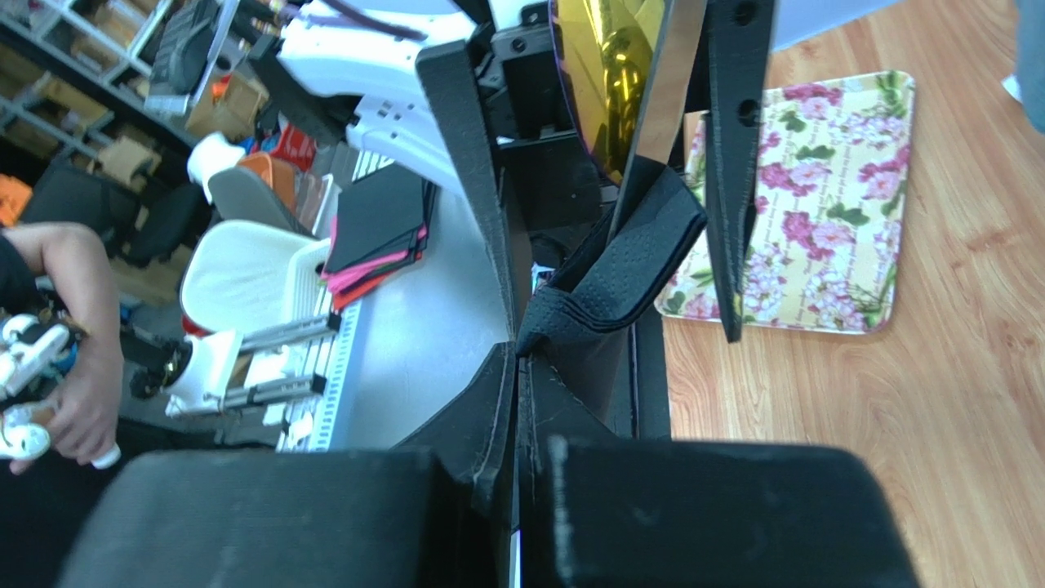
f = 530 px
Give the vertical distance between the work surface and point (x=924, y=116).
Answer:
0.0 in
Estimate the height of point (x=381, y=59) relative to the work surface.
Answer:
14.3 in
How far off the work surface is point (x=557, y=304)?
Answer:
16.0 in
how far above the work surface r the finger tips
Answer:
15.6 in
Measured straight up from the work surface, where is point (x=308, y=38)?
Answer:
15.3 in
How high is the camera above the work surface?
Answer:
20.1 in
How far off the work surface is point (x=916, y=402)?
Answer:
0.0 in
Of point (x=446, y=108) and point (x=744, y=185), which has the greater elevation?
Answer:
point (x=446, y=108)
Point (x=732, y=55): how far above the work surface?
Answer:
14.8 in
